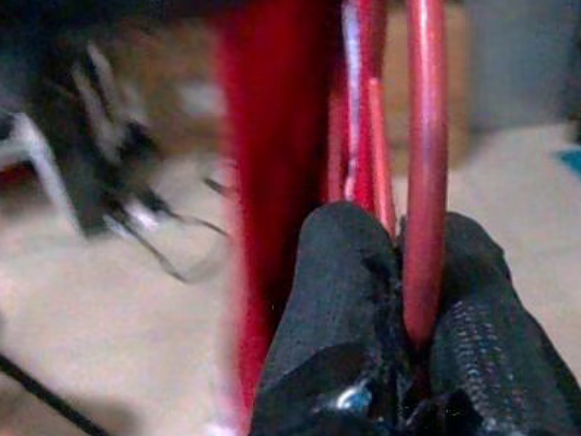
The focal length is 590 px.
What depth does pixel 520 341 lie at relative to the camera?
6.2 centimetres

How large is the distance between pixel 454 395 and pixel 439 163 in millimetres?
25

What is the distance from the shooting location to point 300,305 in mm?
69

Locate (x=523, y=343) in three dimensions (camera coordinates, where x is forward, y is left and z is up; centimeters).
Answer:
(6.2, -2.5, -1.3)

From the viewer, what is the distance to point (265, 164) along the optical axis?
207 millimetres

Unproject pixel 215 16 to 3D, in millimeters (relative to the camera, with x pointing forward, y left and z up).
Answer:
(176, 22, 60)

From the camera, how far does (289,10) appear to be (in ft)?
0.633

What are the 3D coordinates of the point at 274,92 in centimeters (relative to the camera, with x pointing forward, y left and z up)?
(20.0, 0.5, 4.3)

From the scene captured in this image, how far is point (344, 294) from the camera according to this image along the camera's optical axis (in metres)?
0.068

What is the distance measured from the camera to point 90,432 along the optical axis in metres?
1.013

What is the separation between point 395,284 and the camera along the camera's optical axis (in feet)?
0.235

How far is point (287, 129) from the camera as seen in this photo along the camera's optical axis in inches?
8.27

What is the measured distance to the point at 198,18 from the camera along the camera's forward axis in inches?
6.84
